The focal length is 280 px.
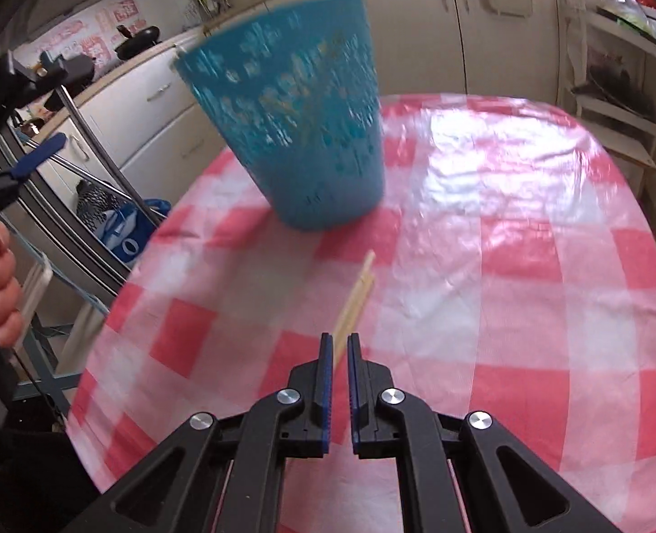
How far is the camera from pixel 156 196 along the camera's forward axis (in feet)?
3.283

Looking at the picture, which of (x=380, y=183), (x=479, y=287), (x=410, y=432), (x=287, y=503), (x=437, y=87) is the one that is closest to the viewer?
(x=410, y=432)

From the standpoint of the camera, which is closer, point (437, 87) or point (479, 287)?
point (479, 287)

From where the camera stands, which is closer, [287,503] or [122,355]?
[287,503]

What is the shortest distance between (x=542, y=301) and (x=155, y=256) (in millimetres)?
344

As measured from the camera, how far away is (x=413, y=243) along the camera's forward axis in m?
0.180

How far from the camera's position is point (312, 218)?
0.203 meters

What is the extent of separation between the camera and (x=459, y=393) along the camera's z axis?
0.379 ft

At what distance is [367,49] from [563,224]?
0.178 metres

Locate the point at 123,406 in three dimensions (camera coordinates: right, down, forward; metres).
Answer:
(-0.170, 0.112, 0.160)

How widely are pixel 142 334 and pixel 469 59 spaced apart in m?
1.159

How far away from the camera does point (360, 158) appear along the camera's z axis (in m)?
0.175

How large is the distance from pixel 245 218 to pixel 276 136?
0.396ft

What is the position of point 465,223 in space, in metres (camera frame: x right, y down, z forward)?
(0.095, -0.031, 0.177)

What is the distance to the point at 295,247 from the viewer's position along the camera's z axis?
21.0 cm

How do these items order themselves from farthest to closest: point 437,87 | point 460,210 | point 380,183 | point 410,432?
point 437,87
point 380,183
point 460,210
point 410,432

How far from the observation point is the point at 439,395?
4.67 inches

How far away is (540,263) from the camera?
0.139m

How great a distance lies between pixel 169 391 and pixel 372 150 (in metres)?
0.223

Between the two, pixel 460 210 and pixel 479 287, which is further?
pixel 460 210

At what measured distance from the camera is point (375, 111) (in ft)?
0.536

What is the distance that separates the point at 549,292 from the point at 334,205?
154 mm

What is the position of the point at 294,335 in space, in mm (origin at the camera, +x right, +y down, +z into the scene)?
(-21, 41, 164)
